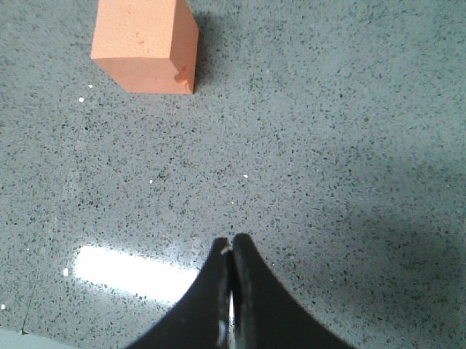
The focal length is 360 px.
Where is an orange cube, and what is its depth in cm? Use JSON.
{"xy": [144, 45], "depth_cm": 25.2}
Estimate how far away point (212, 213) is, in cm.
28.4
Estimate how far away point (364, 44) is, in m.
0.291
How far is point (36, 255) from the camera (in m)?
0.301
